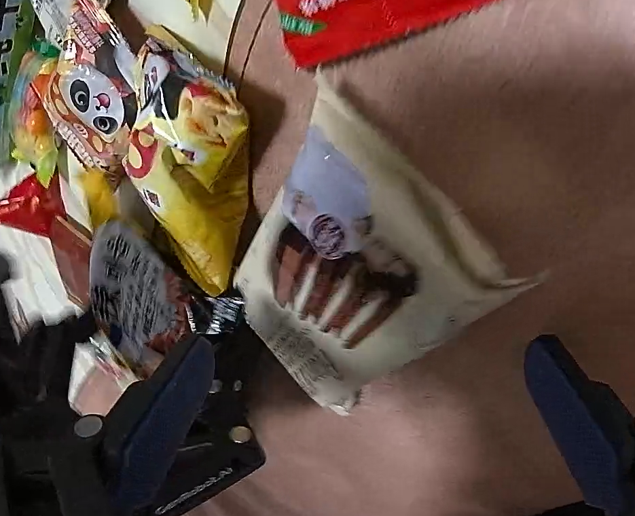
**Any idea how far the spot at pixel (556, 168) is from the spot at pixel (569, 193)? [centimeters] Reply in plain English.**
The estimated distance from the spot at pixel (569, 193) to the spot at pixel (556, 168) is 0.7 cm.

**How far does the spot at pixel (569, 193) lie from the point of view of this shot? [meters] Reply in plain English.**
The range from the camera to the spot at pixel (569, 193) is 0.087 m.

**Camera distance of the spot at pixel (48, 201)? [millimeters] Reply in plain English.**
Along the camera's viewing axis, the spot at pixel (48, 201) is 261 mm out.

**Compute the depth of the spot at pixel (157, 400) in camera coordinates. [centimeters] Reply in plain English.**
Measured from the camera, the spot at pixel (157, 400) is 8.4 cm away.

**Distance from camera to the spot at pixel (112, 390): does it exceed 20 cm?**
yes

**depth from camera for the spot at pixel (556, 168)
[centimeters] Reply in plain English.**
Measured from the camera, the spot at pixel (556, 168) is 8.7 cm away.

